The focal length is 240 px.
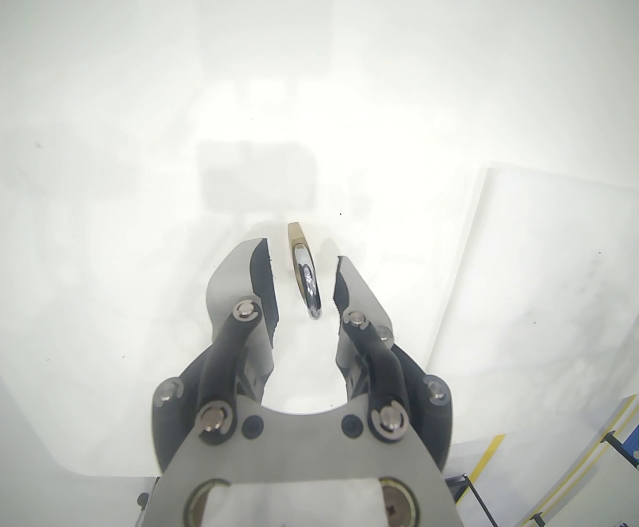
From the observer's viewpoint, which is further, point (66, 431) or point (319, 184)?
point (66, 431)

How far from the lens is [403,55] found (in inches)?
5.25

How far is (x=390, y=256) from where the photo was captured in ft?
0.598

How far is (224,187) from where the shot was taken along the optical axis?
0.150 metres

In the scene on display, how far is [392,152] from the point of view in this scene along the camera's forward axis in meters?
0.154

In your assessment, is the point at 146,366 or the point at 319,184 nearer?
the point at 319,184

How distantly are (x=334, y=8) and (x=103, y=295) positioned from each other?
23.5 centimetres

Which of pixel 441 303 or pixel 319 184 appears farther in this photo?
pixel 441 303

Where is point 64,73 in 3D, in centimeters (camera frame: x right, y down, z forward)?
(-13.6, -10.6, 11.6)

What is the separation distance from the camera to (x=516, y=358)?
0.815 feet

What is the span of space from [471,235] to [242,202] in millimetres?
173

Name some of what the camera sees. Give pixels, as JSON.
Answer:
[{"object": "chrome shackle", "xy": [306, 284]}, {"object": "small brass padlock", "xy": [296, 232]}]

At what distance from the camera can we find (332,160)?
152 mm

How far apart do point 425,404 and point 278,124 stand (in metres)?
0.153

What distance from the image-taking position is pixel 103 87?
12.2cm

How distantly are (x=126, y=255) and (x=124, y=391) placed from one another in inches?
5.21

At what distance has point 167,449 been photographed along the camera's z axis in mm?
60

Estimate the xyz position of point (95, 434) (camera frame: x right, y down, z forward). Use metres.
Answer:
(-0.216, 0.172, 0.220)
